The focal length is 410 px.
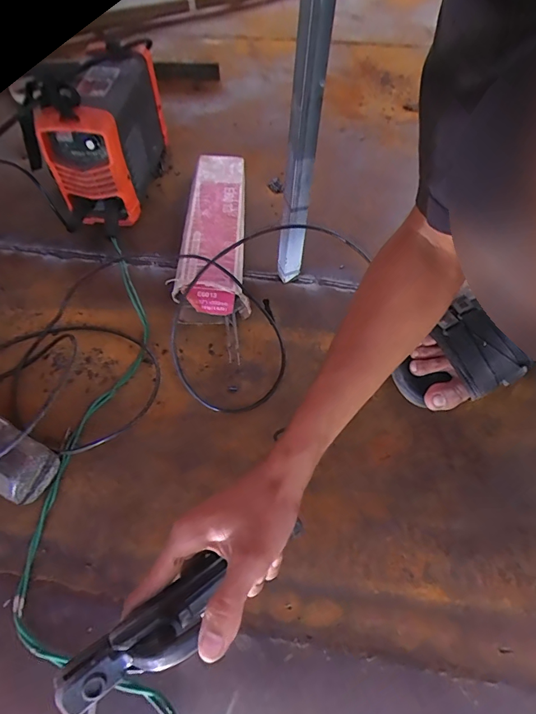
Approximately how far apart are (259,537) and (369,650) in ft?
0.66

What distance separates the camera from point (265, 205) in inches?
27.51

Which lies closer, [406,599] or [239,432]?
[406,599]

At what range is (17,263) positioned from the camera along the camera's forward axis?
63.5 cm

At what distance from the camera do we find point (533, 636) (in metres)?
0.38

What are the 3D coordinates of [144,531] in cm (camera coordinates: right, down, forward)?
(-12.9, 18.3, 43.0)

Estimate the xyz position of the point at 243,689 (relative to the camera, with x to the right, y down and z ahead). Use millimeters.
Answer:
(-22, 290, 358)

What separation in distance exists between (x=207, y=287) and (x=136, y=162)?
27.1 cm

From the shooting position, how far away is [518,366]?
1.500ft

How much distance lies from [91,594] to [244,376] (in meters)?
0.28

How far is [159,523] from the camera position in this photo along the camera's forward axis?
43.3cm

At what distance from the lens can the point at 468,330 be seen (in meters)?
0.48

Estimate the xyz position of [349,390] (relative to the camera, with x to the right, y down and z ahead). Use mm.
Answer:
(66, 27, 332)

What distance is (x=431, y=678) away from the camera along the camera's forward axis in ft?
1.19

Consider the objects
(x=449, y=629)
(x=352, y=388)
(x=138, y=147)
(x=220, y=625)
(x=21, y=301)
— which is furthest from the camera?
(x=138, y=147)

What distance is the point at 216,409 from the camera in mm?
498

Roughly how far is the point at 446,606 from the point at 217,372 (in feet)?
1.15

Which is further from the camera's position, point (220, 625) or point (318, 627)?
point (318, 627)

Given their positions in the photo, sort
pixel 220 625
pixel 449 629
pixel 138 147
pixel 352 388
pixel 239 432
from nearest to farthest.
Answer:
pixel 220 625 → pixel 352 388 → pixel 449 629 → pixel 239 432 → pixel 138 147

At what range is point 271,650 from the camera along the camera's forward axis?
14.71 inches

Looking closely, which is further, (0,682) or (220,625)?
(0,682)

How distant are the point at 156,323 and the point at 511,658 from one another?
1.741 ft

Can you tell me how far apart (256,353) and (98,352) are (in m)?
0.21
